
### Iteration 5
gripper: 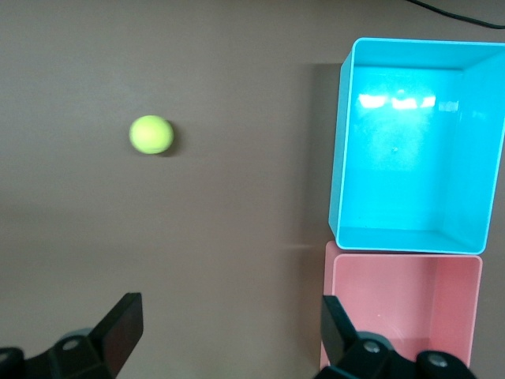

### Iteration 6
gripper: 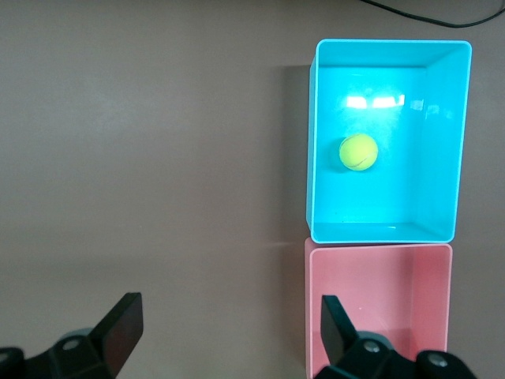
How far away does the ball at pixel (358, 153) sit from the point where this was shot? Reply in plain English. About 51.5 centimeters from the camera.
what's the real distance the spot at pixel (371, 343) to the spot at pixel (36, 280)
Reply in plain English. Just about 70.3 centimeters.
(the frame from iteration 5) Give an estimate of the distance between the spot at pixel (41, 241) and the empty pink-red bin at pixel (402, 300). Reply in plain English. Roughly 72.3 centimeters.
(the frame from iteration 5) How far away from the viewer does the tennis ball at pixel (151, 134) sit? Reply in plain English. Its depth is about 50.9 centimeters.
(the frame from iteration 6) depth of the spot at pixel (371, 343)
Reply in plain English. Maybe 10.5 centimeters.
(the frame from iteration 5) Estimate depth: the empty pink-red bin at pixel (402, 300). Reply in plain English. Depth: 60.2 centimeters.
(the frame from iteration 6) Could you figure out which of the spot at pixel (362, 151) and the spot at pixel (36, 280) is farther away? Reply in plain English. The spot at pixel (36, 280) is the more distant one.
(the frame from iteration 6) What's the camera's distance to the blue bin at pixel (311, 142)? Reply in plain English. 52.8 centimeters or so.
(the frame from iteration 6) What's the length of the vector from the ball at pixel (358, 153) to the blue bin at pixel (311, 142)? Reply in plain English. Around 8.2 centimeters, point to point.
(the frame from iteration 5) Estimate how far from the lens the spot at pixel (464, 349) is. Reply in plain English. It's roughly 52.4 centimeters from the lens.
